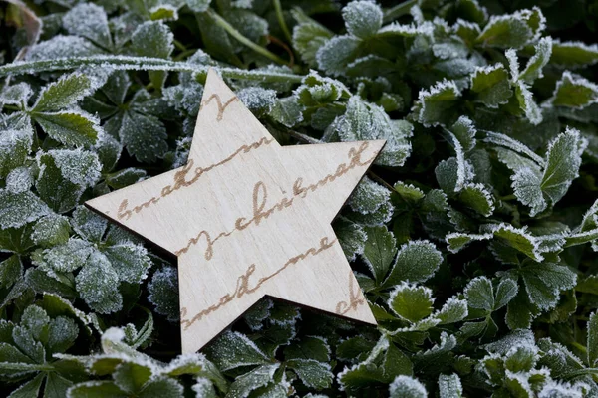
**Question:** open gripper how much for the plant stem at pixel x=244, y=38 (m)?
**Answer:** 0.002

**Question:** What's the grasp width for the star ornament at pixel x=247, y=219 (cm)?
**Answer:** 7.3

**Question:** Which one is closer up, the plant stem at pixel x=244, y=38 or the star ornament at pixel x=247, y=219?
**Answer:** star ornament

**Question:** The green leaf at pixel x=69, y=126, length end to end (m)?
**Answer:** 0.019

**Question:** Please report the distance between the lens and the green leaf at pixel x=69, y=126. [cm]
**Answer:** 27.0

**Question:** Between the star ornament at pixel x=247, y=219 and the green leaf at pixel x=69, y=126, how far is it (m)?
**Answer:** 0.057

